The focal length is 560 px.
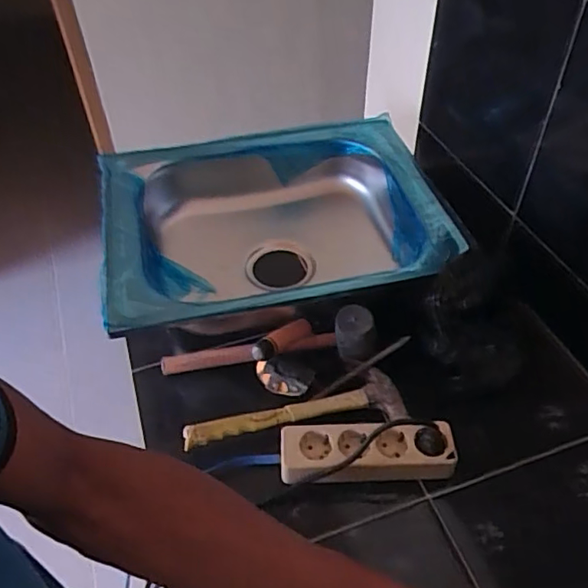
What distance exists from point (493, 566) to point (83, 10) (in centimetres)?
185.4

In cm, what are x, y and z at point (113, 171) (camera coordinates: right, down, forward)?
(-29.6, -20.1, 92.0)

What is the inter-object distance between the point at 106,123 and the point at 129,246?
150.0 cm

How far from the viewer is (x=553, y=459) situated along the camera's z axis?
678mm

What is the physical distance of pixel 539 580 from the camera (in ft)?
1.89

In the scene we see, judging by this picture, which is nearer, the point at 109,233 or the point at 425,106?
the point at 109,233

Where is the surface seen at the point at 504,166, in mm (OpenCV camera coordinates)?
(416, -253, 1109)

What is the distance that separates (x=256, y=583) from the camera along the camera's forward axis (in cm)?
36.9

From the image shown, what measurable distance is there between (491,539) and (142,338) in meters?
0.53

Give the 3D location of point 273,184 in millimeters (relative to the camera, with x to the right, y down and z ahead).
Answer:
(-38, -205, 1052)

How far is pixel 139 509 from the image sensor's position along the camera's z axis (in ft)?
1.20

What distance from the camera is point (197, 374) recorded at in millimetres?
789

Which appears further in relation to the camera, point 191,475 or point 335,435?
point 335,435

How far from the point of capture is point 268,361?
0.71 m

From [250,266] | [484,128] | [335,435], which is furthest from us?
[484,128]

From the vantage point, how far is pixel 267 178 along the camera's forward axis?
1.05m

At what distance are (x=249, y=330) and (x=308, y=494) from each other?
0.23 metres

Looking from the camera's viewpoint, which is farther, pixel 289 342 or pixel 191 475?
pixel 289 342

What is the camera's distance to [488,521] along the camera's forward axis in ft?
2.06

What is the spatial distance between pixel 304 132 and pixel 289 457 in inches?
23.81

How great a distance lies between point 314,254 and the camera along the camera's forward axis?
0.97 metres

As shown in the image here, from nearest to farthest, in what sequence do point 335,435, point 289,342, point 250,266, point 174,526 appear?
point 174,526, point 335,435, point 289,342, point 250,266

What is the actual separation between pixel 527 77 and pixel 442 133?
0.18 m
